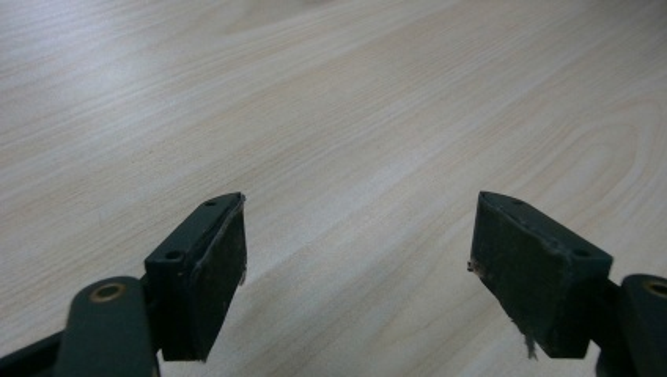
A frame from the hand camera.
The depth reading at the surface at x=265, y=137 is 0.16 metres.
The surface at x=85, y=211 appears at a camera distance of 0.13 metres.
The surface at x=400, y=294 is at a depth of 0.12 metres.
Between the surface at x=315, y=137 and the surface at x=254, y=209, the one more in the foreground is the surface at x=254, y=209.
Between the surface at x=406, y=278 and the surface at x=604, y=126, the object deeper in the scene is the surface at x=604, y=126.
